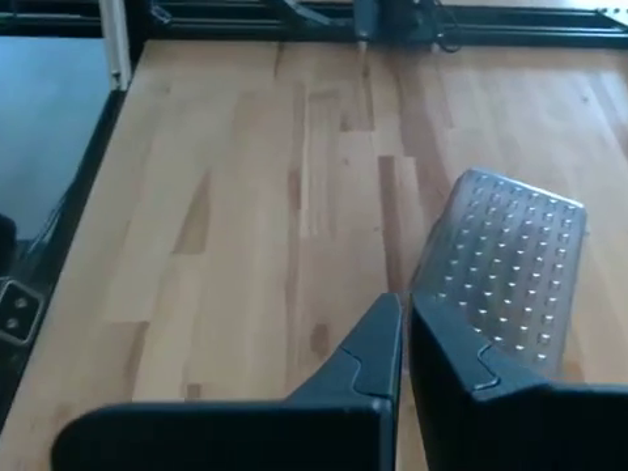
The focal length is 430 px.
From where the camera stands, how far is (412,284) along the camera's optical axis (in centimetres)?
38.9

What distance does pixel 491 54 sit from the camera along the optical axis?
0.61 metres

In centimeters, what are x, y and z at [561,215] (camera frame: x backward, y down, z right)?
(-37.7, -1.9, 23.2)

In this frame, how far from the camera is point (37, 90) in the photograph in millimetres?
637

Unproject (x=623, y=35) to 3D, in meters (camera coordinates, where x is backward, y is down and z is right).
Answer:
(-0.609, -0.310, 0.478)

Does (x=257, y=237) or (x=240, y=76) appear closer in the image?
(x=257, y=237)

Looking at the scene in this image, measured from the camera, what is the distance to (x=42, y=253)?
0.43 meters

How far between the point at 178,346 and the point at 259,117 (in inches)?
11.64

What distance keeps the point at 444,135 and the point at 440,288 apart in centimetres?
24.2

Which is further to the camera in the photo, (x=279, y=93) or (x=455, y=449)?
(x=279, y=93)

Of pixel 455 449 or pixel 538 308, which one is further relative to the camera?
pixel 538 308

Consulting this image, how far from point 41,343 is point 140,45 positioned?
1.481ft

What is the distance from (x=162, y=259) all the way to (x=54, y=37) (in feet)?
1.63

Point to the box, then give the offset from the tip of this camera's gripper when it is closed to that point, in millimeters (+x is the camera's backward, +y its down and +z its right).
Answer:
(508, 274), offset (-243, 14, 146)

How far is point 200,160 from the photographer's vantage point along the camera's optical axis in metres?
0.50

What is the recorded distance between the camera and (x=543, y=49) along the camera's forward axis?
0.61 metres

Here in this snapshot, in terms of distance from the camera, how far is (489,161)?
490 mm

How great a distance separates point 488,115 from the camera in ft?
1.75
